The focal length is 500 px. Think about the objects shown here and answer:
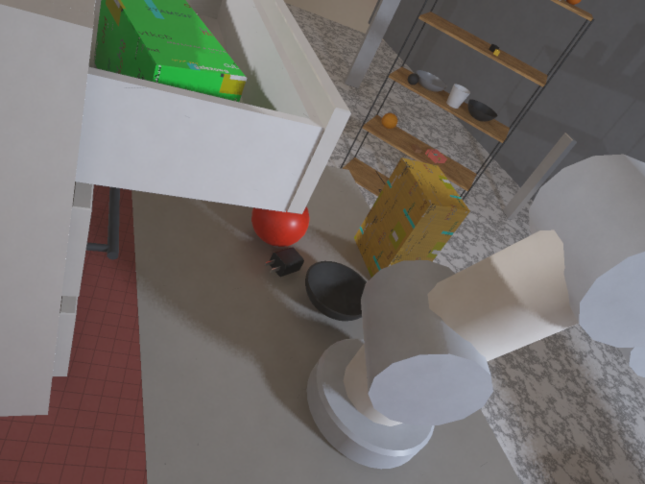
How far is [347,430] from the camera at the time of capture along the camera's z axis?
1.578ft

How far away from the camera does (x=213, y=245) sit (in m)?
0.647

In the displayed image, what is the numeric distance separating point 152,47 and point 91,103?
0.069 metres

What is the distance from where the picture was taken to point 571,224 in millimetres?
393

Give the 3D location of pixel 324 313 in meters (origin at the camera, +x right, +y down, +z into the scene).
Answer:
(0.002, 0.088, 0.609)

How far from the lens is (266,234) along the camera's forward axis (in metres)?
0.658

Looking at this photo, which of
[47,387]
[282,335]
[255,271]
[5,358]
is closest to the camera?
[5,358]

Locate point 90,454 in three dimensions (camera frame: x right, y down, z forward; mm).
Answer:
(-192, 176, 402)

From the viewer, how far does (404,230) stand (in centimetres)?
67.2

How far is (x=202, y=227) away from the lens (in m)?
0.664

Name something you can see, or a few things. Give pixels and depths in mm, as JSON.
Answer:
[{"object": "bowl", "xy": [335, 290], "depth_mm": 672}, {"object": "plug", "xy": [285, 261], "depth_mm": 644}, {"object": "box", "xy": [410, 217], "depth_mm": 664}]

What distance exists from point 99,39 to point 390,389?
0.376m

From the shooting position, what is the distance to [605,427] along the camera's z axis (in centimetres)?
195.5

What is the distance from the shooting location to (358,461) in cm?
49.2

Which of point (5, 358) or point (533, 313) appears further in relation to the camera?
point (533, 313)

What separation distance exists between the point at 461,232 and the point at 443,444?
219.9 cm

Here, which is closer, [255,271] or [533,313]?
[533,313]

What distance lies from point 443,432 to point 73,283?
0.430 meters
